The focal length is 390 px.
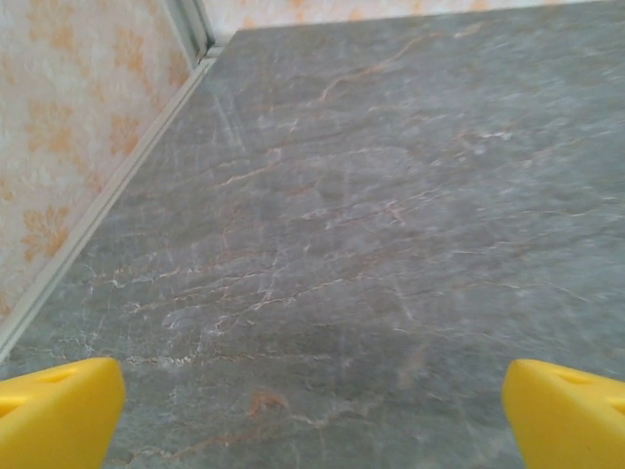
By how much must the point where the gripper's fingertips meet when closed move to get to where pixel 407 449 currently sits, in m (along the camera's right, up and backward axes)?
(0.043, -0.060, -0.075)

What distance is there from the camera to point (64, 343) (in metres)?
0.235

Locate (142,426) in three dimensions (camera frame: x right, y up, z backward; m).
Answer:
(-0.085, -0.098, -0.195)

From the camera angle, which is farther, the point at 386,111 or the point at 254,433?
the point at 386,111

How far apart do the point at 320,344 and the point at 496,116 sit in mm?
226

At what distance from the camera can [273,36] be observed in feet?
1.505

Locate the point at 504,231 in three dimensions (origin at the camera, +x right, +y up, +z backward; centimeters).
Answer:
(11.9, 0.3, -23.1)

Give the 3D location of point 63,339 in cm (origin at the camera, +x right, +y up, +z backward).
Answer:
(-15.2, -6.5, -23.7)

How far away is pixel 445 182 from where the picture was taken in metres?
0.264

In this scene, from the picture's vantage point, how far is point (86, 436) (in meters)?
0.080

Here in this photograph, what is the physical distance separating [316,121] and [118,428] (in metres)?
0.264

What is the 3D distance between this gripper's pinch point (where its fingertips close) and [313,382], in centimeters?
10.8

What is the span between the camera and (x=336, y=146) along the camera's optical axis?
309 millimetres

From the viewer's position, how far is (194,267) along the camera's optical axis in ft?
0.838

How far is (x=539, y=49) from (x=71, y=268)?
17.08 inches

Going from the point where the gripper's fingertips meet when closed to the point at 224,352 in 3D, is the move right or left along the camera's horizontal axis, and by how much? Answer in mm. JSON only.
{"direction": "left", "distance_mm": 48}

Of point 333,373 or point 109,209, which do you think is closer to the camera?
point 333,373

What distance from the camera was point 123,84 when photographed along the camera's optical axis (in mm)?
415

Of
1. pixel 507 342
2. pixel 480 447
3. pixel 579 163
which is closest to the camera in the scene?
pixel 480 447

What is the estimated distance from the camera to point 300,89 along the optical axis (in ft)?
1.227

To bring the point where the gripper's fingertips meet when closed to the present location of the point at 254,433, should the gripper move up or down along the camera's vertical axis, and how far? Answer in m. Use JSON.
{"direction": "down", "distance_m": 0.060}

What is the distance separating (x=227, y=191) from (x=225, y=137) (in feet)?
0.235

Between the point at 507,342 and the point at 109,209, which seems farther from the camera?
the point at 109,209

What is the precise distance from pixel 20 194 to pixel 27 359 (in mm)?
153

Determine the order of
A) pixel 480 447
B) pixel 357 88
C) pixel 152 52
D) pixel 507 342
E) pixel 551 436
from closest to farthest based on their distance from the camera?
pixel 551 436 < pixel 480 447 < pixel 507 342 < pixel 357 88 < pixel 152 52

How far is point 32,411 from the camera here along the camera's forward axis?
0.066 metres
